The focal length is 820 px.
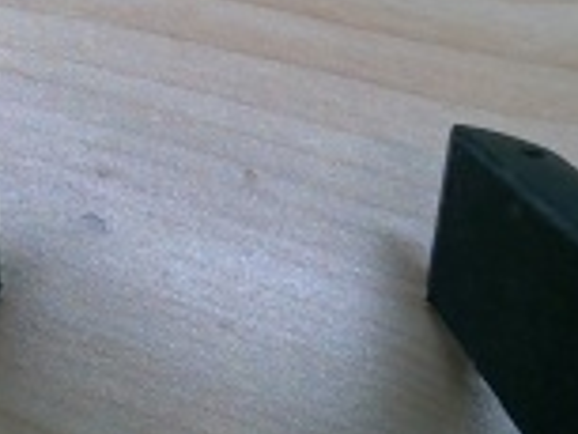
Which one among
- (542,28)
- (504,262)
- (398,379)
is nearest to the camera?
(504,262)

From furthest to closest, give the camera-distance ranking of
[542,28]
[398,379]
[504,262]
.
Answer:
[542,28], [398,379], [504,262]

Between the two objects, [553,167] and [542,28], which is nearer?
[553,167]

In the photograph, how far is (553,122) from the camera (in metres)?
0.131

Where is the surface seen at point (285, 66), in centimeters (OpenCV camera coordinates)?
(-0.1, -2.3, 12.7)

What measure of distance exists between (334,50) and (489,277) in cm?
5.4

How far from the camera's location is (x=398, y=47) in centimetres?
13.2

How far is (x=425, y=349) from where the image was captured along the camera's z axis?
112mm

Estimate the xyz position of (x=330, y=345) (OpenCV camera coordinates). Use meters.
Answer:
(0.005, 0.016, 0.110)

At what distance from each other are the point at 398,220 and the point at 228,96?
3.1 cm

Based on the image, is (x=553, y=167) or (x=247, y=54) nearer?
(x=553, y=167)

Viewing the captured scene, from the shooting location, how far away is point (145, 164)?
116mm

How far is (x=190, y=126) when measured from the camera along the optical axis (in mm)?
120

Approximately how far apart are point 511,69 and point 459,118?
13mm

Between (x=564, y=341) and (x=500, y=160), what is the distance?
21 mm

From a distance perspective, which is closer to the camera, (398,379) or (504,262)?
(504,262)

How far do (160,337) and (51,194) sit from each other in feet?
0.084

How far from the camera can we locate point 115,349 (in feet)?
0.344

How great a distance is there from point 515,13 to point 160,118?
0.061 m

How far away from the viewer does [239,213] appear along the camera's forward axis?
11.6 cm

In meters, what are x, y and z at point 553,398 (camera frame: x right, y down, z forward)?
(0.023, 0.016, 0.080)

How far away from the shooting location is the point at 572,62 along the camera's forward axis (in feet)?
0.446

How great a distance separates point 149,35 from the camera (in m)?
0.126
